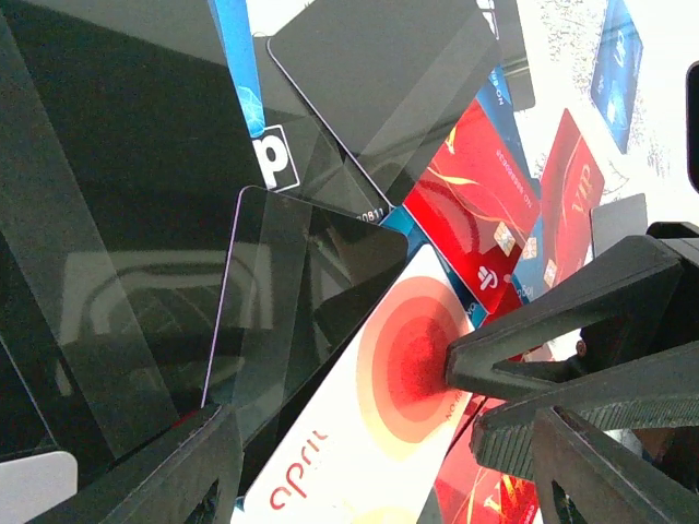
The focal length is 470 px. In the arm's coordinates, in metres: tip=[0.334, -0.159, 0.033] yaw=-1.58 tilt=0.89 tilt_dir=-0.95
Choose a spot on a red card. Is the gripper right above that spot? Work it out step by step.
Red card: at (471, 202)
Going straight down, the gripper lands at: (316, 409)
Error right in the picture ~ 0.065 m
Error up in the picture ~ 0.057 m
Picture right, in the arm's axes = (cos(yaw), sin(yaw)) = (cos(-1.58), sin(-1.58)) = (-0.009, -1.000)
Picture up, in the arm's axes = (-sin(yaw), cos(yaw)) = (1.000, -0.009)
Move = error right * picture right + error up * picture up = 0.065 * (-0.009, -1.000) + 0.057 * (1.000, -0.009) = (0.056, -0.066) m
New position = tip + move = (0.334, -0.159) + (0.056, -0.066) = (0.390, -0.225) m
Distance to move = sqrt(0.056**2 + (-0.066)**2) = 0.087 m
Lined up (within 0.02 m)? 0.087 >= 0.02, so no
